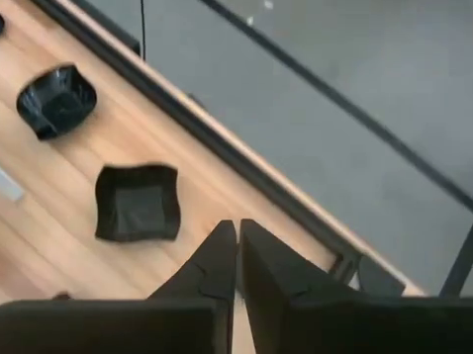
Operator: If one sentence says the small square plate located at column 137, row 202 is not left of centre and another says the small square plate located at column 137, row 202 is not right of centre, which sentence is wrong, the second or the first?
Robot: the first
Operator: If a grasp were aimed at the exact centre of this view, on which side of the gripper would the wavy-edged plate located at column 55, row 99 be, left or right?
Robot: left
